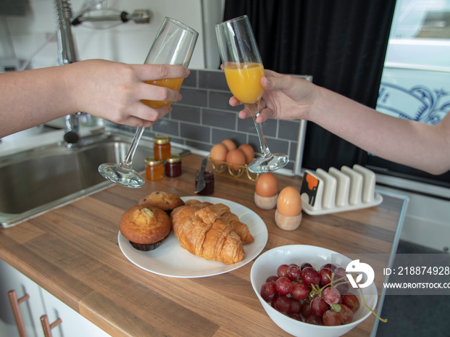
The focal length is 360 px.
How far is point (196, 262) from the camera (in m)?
0.57
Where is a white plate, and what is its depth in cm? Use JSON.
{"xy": [189, 261], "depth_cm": 57.2}
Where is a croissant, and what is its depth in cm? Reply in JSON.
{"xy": [210, 231], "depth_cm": 55.9}
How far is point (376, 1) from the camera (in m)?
0.77
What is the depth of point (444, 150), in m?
0.65
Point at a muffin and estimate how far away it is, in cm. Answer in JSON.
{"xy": [145, 227], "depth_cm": 57.8}
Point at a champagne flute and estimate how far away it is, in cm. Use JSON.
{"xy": [159, 52], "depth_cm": 50.7}
